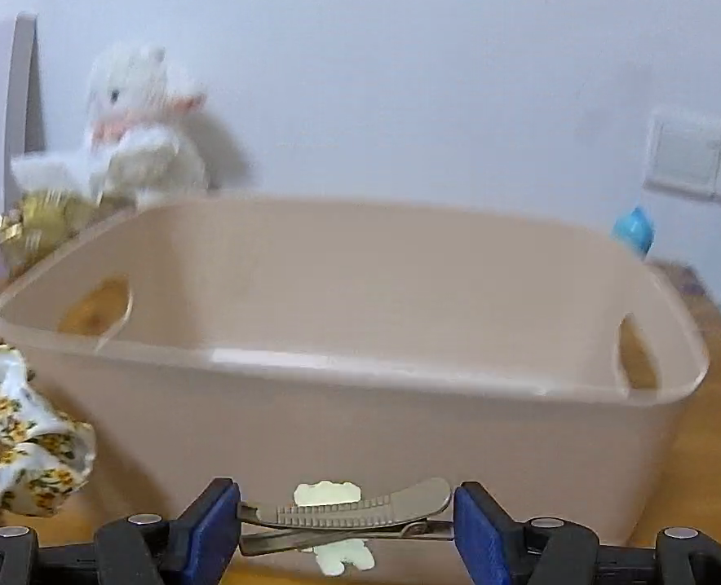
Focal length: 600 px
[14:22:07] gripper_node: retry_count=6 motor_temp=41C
Prompt: What is the depth value of the spot at (236, 432)? Tell me briefly.
Response: 20.3 centimetres from the camera.

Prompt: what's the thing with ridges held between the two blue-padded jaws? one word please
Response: clip

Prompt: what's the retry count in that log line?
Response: it's 6

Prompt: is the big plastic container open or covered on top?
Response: open, no lid on

Prompt: Give me the depth of the beige bin at (353, 403). Tell me briefly.
Response: Somewhere near 18.8 centimetres.

Prompt: Distance between the beige bin at (353, 403) and the spot at (136, 436) please
Answer in a sentence.
Response: It's about 8.9 centimetres.

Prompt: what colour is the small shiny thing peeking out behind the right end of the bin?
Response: it's bright blue.

Prompt: Between the spot at (513, 396) and the spot at (136, 436), what's closest to the camera? Answer in a sentence.
Response: The spot at (513, 396) is closer.

